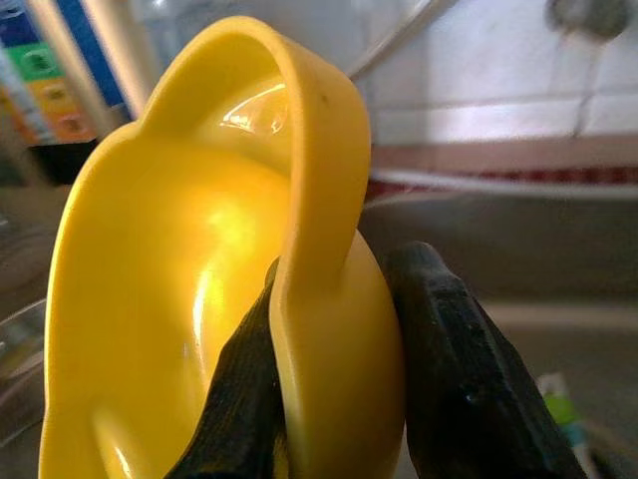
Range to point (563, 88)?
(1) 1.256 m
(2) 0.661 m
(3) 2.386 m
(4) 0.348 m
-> 4
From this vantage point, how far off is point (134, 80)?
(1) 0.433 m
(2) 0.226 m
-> 2
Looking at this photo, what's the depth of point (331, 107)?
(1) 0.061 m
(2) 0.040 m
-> 1
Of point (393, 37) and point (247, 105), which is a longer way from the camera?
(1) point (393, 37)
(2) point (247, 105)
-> 1
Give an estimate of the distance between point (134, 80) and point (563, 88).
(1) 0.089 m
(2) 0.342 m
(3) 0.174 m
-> 2
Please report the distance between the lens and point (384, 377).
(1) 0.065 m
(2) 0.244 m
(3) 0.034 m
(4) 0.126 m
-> 1
